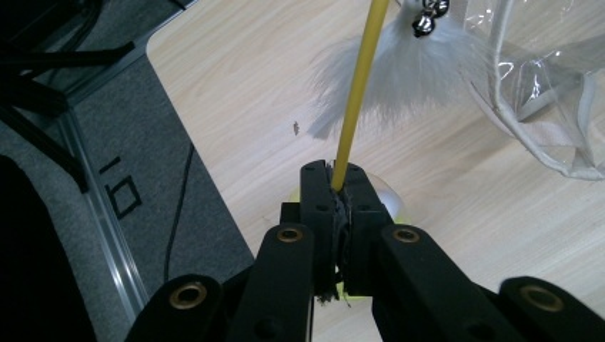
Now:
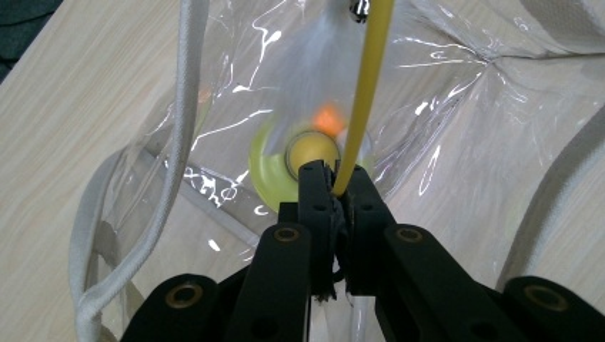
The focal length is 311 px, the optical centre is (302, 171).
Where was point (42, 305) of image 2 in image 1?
[275, 81]
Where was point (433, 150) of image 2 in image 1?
out of view
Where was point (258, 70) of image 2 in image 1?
out of view
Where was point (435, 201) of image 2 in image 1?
out of view
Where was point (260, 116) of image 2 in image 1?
out of view
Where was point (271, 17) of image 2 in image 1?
out of view
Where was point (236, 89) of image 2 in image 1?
out of view
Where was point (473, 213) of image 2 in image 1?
out of view
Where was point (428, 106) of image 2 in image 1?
out of view
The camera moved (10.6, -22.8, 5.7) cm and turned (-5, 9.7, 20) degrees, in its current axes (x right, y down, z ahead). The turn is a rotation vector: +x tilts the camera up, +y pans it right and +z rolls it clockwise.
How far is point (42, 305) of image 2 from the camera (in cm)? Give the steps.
In image 1: (275, 81)
Lens distortion: small
With the camera's turn undone = (275, 81) rotated by (5, -9.7, -20) degrees = (184, 72)
Parallax in y = 72 - 305 = -233 px
Pixels from centre = 72 - 171 = -99 px
Depth = (focal length * move down - pixels from centre * move ahead) / parallax = (311 * (-22.8) - (-99) * 5.7) / (-233) = (-7090.8 - (-564.3)) / (-233) = -6526.5 / (-233) = 28.0 cm
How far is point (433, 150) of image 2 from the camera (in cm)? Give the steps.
In image 1: out of view, so can't triangulate
Depth ~ 25.8 cm
